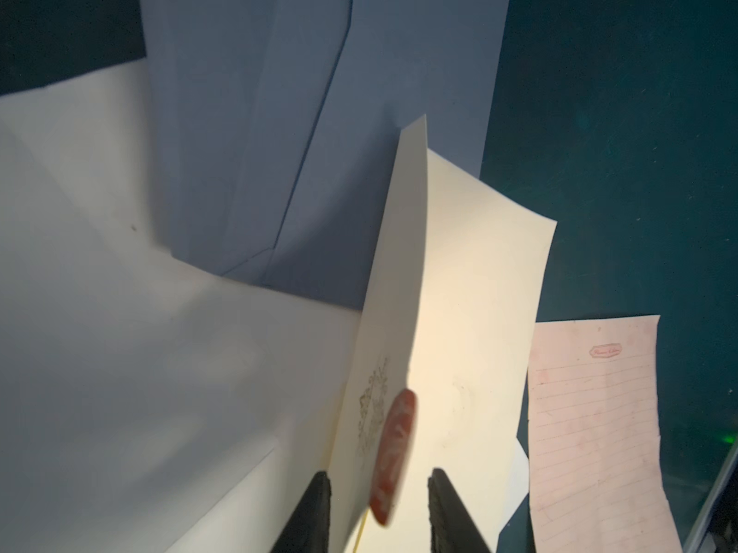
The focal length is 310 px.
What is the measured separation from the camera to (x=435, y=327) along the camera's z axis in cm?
15.1

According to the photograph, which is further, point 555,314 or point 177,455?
point 555,314

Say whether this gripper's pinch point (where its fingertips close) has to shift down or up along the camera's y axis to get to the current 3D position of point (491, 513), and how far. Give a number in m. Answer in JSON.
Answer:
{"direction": "down", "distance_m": 0.066}

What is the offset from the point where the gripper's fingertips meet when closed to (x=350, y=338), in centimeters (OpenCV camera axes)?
(-1.1, -3.2, 4.1)

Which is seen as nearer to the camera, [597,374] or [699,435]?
[597,374]

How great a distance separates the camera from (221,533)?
0.111 metres

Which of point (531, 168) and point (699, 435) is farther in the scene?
point (699, 435)

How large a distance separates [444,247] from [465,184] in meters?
0.034

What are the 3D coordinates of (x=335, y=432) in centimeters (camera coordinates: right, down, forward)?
(-1.4, 6.2, 12.8)

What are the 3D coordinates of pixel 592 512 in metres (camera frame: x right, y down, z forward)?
(0.152, 0.150, 0.195)

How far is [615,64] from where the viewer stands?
8.47 inches

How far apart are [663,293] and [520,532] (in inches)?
7.95

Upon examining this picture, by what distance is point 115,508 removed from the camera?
3.93 inches

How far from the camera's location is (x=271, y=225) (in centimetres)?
12.2

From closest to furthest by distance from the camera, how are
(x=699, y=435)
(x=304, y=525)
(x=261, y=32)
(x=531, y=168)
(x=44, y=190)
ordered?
(x=304, y=525) → (x=44, y=190) → (x=261, y=32) → (x=531, y=168) → (x=699, y=435)

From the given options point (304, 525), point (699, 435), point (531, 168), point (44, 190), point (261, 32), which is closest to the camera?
point (304, 525)

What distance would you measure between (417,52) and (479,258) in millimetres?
97

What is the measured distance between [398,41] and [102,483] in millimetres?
198

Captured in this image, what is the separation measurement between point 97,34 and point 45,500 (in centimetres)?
13.7

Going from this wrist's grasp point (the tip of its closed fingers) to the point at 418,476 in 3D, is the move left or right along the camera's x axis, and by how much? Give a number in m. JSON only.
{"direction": "right", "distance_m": 0.021}

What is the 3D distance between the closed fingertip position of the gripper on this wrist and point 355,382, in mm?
37

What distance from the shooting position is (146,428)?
104mm

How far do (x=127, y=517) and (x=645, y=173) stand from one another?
13.58 inches

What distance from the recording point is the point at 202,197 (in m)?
0.113

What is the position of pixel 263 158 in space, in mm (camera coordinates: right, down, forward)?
(-40, -41, 120)

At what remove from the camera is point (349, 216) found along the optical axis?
13.5 cm

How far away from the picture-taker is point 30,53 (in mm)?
100
